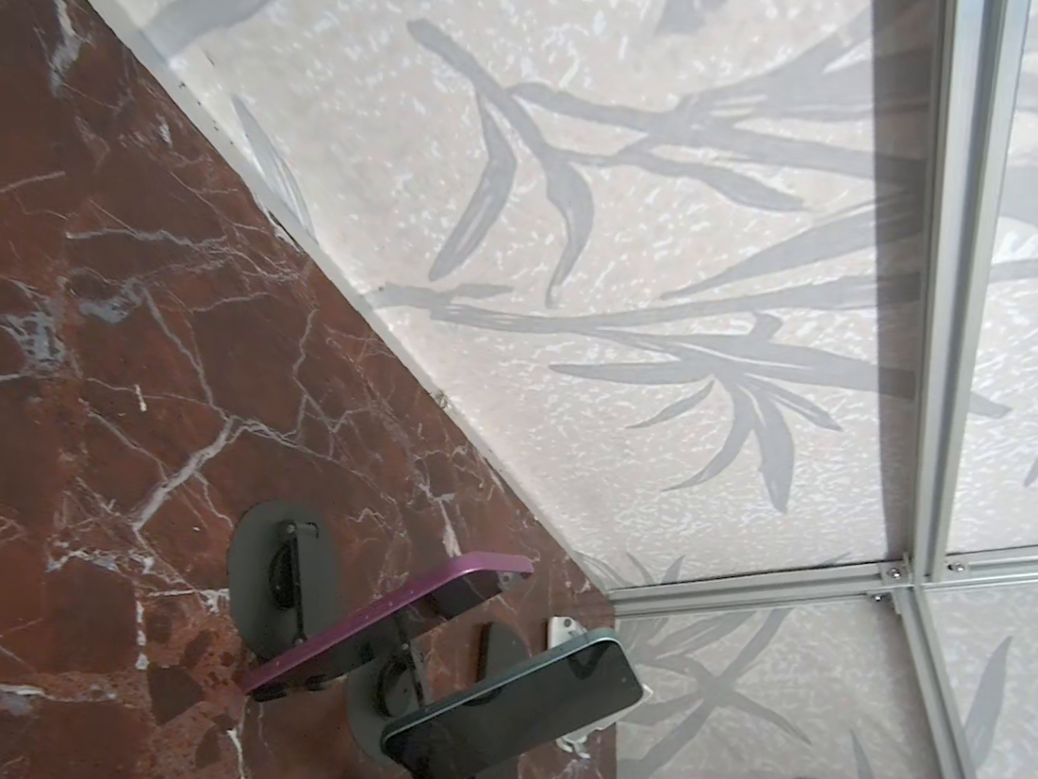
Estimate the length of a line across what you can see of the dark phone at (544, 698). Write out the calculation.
True size: about 14.4 cm
Edge pixels: (401, 763), (627, 661)
Size in the image = sqrt((627 - 401)^2 + (763 - 661)^2) = 248 px
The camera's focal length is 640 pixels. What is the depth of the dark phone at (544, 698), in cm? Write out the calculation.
Distance from the camera = focal length * true size / size in the image = 640 * 14.4 / 248 = 37.2 cm
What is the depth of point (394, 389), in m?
0.495
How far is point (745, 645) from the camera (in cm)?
85.0
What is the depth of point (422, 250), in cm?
47.1
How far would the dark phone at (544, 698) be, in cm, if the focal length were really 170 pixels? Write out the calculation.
Distance from the camera = focal length * true size / size in the image = 170 * 14.4 / 248 = 9.9 cm
